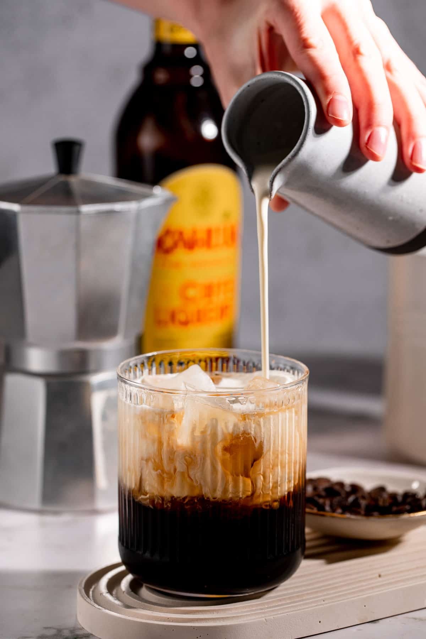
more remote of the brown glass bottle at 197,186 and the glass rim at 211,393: brown glass bottle
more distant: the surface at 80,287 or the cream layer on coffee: surface at 80,287
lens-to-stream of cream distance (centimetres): 62.4
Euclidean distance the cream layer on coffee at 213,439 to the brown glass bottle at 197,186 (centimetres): 29.9
